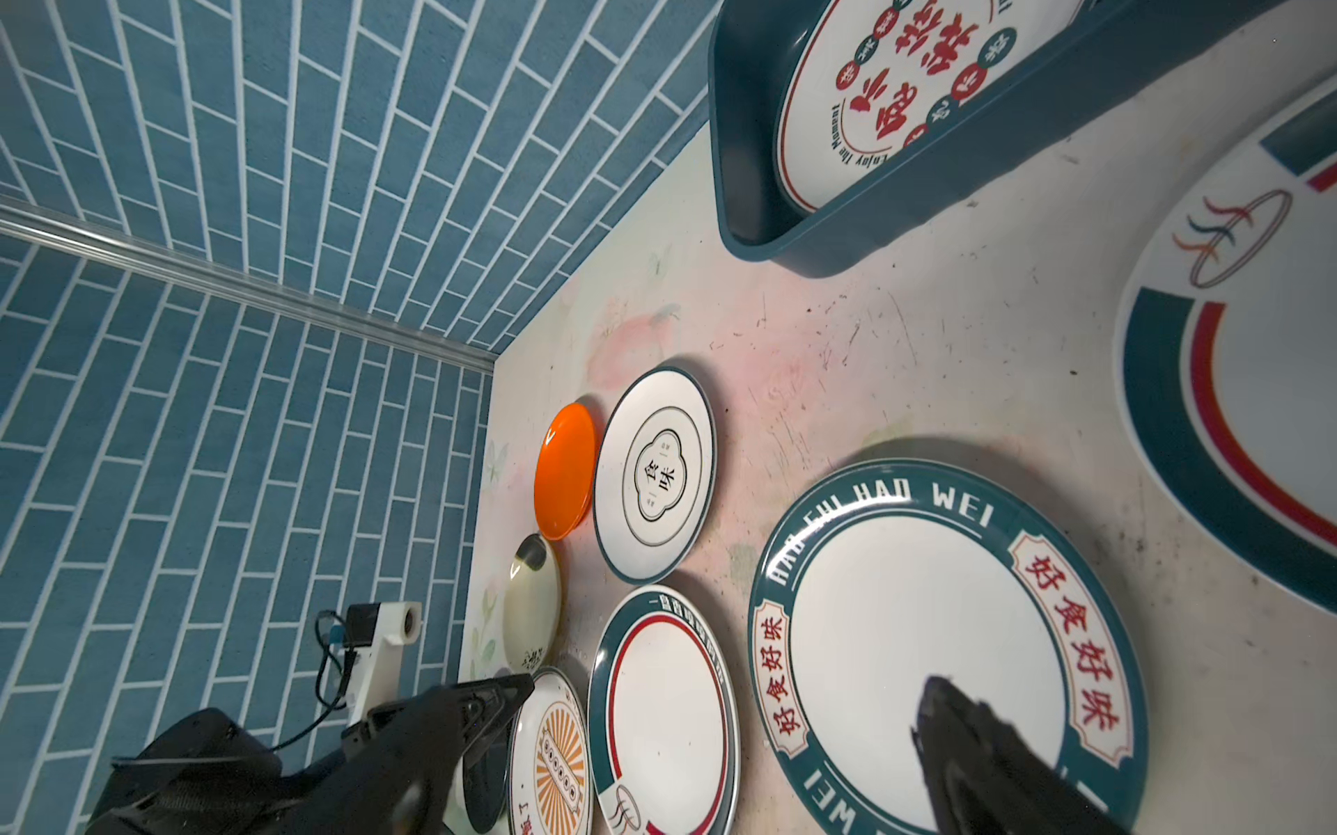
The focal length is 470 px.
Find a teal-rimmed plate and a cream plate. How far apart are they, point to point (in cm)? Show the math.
Teal-rimmed plate: at (916, 575), depth: about 24.5 cm
Cream plate: at (893, 65), depth: about 30.3 cm
Gap across the image: about 29.3 cm
Depth gap = 30.3 - 24.5 = 5.8 cm
Distance = sqrt(gap across the image^2 + depth gap^2) = sqrt(29.3^2 + 5.8^2) = 29.9 cm
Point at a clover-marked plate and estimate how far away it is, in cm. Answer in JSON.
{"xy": [657, 456], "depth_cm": 43.4}
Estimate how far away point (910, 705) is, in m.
0.235
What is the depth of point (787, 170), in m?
0.343
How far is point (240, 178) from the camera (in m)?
0.569
